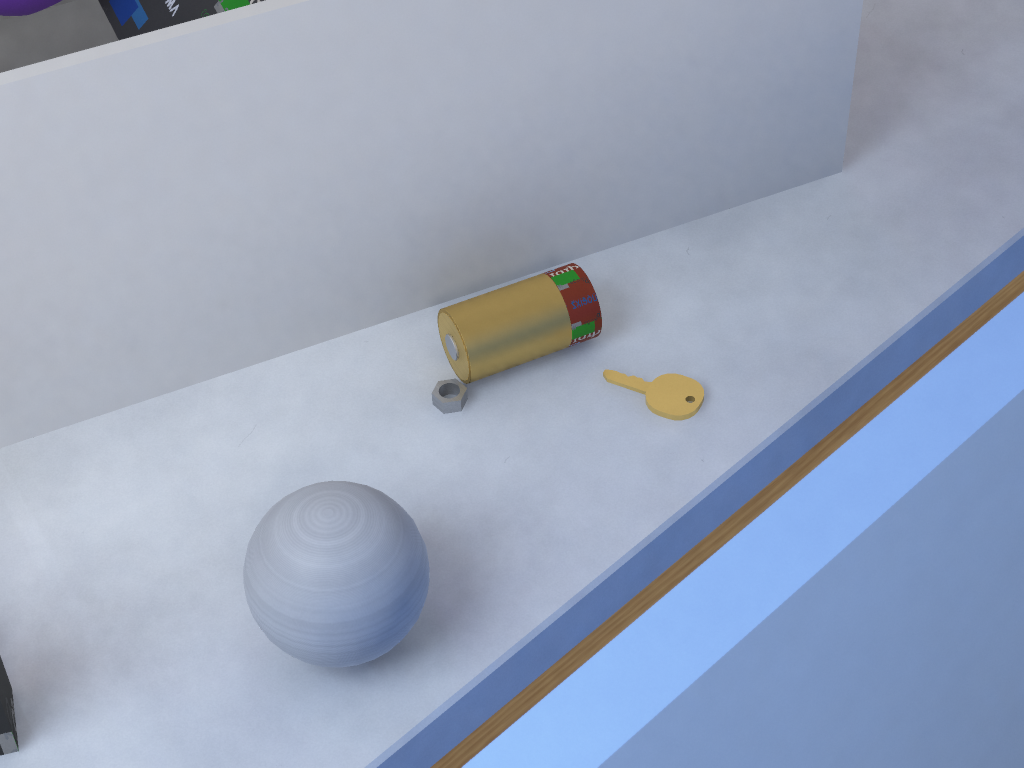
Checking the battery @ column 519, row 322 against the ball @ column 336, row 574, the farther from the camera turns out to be the battery.
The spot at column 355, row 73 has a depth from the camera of 0.74 m.
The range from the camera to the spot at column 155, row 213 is 0.74 m.
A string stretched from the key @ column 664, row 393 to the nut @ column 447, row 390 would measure 0.09 m.
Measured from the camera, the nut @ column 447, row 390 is 0.80 m away.
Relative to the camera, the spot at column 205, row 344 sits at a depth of 0.80 m.
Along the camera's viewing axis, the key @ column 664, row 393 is 0.80 m out.
